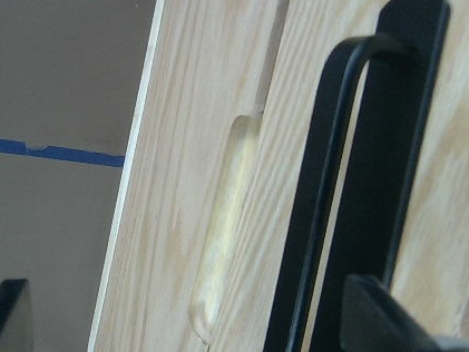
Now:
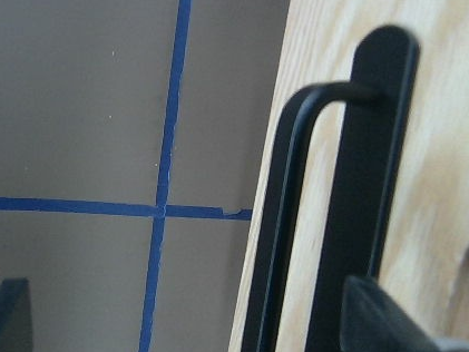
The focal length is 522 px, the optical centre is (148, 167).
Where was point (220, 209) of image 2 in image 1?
[22, 144]
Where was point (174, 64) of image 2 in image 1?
out of view
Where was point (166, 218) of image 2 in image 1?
out of view
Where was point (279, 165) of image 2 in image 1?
moved
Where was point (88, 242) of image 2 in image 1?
out of view
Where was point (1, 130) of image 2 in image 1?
out of view
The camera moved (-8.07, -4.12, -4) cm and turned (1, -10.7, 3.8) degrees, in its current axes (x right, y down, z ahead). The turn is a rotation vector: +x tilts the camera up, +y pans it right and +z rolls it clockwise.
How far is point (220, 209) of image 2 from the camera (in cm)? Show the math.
In image 1: (22, 144)
Lens distortion: small
Corrected for the turn = (22, 144) rotated by (-1, 10.7, -3.8) degrees = (121, 159)
Parallax in x = 121 - 220 = -99 px
Pixels from centre = 121 - 148 = -27 px
Depth = (focal length * move right - pixels from centre * move ahead) / parallax = (522 * (-8.07) - (-27) * (-4)) / (-99) = (-4212.54 - 108) / (-99) = -4320.54 / (-99) = 43.6 cm
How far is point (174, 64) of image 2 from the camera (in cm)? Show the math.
In image 1: out of view, so can't triangulate
Depth by eye ~ 40.6 cm
